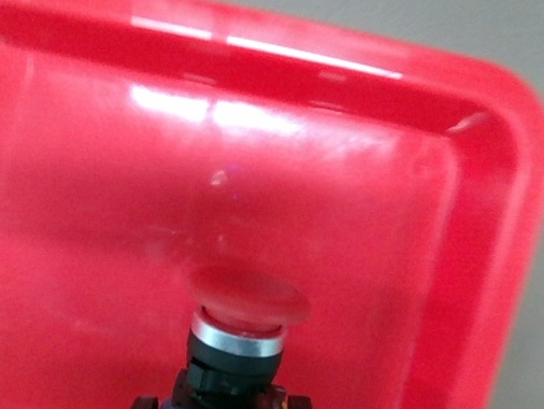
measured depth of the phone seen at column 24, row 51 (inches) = not visible
camera-to-tray floor seen at column 37, row 187 distance (inches) = 8
